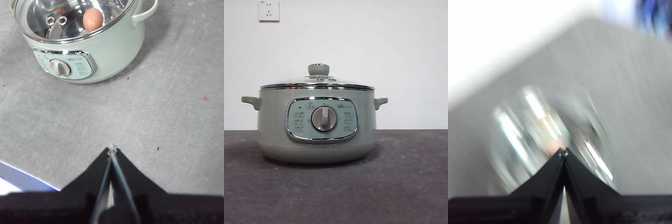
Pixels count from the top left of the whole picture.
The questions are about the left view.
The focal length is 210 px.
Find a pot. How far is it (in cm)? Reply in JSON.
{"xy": [83, 51], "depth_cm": 35.4}
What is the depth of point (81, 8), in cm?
47.1
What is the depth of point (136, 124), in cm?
39.7
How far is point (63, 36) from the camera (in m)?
0.478
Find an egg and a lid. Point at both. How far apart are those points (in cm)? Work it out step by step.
Egg: at (92, 19), depth ≈ 42.7 cm
Lid: at (73, 21), depth ≈ 47.9 cm
Difference across the image ≈ 5.2 cm
Depth difference = 47.9 − 42.7 = 5.2 cm
Distance = √(difference across the image² + depth difference²) = √(5.2² + 5.2²) = 7.4 cm
